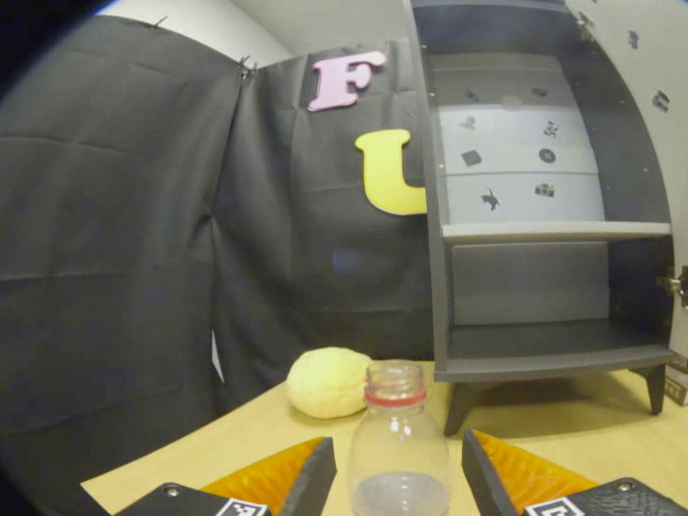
**Question:** Checking: how far is the spot at <323, 231> from my camera right now in cm?
**Answer:** Roughly 85.3 cm

**Question:** Checking: how far is the spot at <200, 433> from my camera right now in cm?
**Answer:** Roughly 41.5 cm

**Question:** Checking: how far is the spot at <467, 355> from my camera right now in cm?
**Answer:** Roughly 41.4 cm

